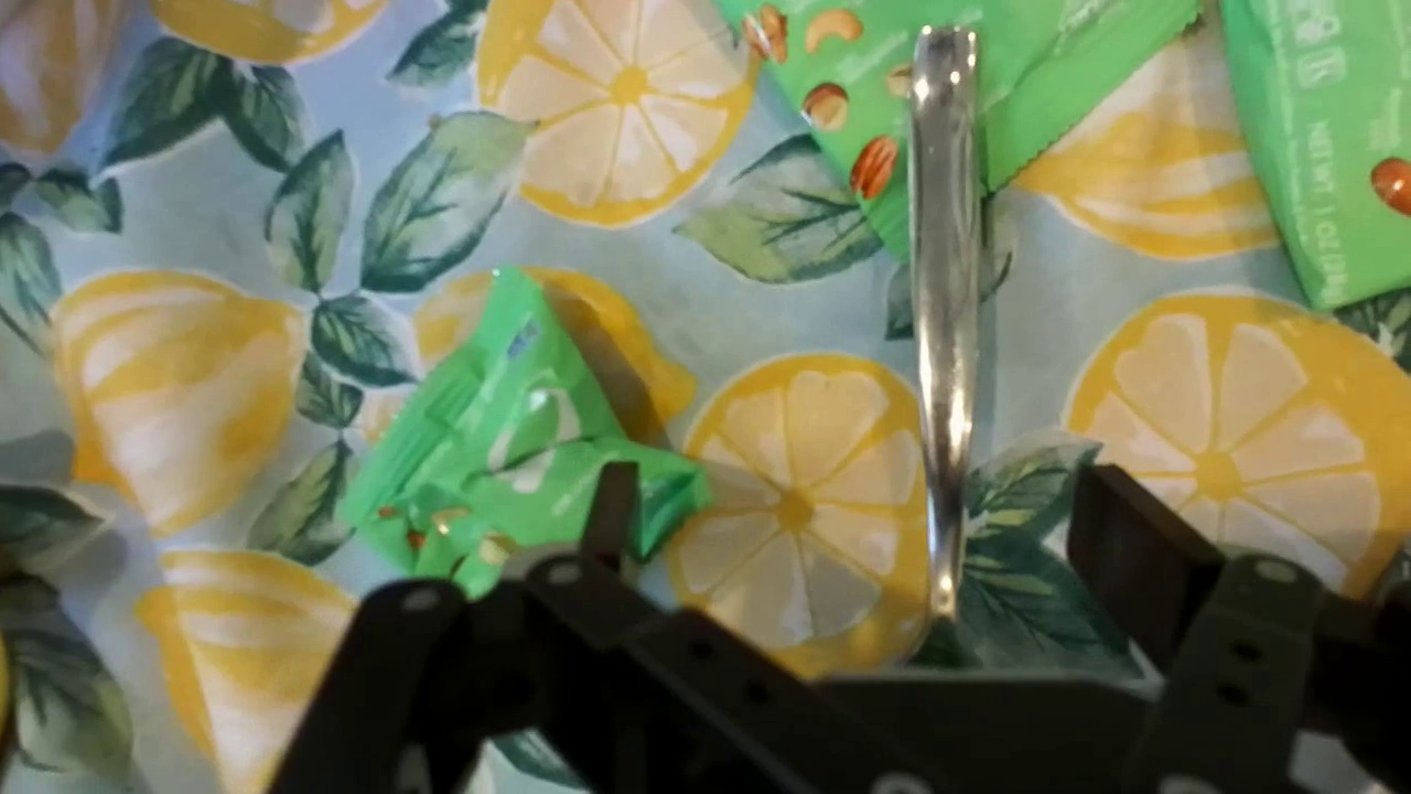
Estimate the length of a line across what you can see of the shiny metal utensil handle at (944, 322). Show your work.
Real size ≈ 1.4 cm
Edges: (914, 322), (977, 322)
Size in pixels = 977 - 914 = 63 px
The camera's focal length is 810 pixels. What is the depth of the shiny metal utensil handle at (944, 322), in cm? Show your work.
Distance = focal length · real size / size in pixels = 810 · 1.4 / 63 = 18.0 cm
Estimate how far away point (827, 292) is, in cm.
20.3
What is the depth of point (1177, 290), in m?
0.188
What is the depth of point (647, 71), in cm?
21.1
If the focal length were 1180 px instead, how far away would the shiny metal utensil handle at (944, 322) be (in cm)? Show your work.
Distance = focal length · real size / size in pixels = 1180 · 1.4 / 63 = 26.2 cm
